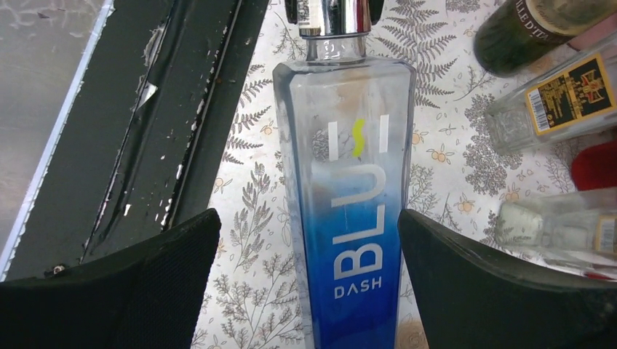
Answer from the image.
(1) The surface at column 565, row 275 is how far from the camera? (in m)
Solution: 0.074 m
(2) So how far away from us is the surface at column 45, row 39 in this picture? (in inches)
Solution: 12.5 in
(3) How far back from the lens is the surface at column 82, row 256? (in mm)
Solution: 289 mm
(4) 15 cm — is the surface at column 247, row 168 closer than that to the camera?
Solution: No
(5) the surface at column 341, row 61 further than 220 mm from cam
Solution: No
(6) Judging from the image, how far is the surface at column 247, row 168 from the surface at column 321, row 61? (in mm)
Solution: 199 mm
